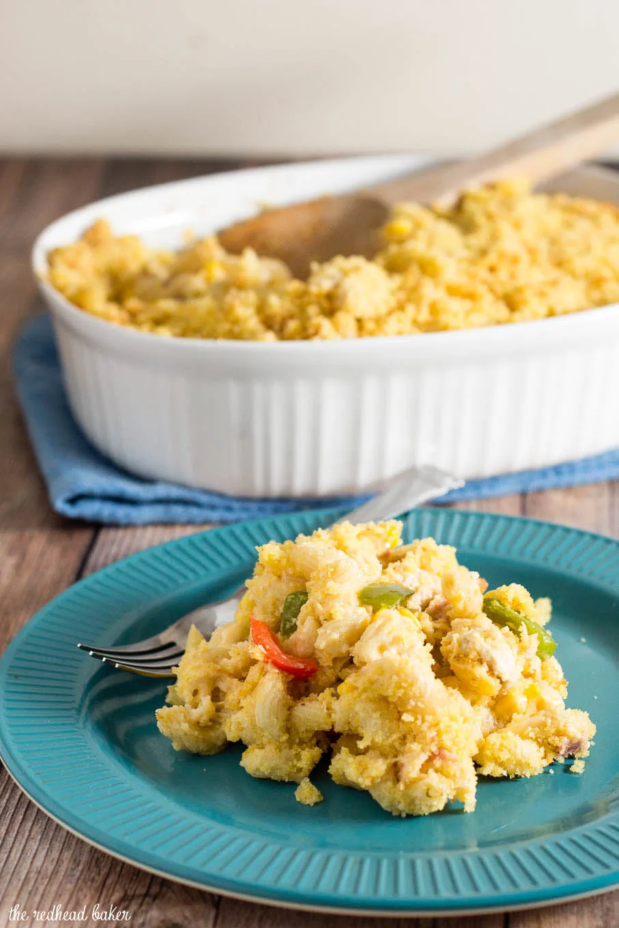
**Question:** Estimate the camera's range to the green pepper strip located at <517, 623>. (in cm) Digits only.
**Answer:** 64.7

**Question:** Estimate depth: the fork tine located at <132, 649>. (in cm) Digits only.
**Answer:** 69.6

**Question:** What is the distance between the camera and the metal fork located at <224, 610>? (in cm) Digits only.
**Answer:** 71.8

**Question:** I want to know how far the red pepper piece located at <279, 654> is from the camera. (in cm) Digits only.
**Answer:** 63.6

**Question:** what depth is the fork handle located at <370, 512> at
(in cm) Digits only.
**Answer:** 76.6

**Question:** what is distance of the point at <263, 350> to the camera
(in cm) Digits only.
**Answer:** 81.2

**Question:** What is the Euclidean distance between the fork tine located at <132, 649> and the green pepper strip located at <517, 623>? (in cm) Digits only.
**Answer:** 15.3

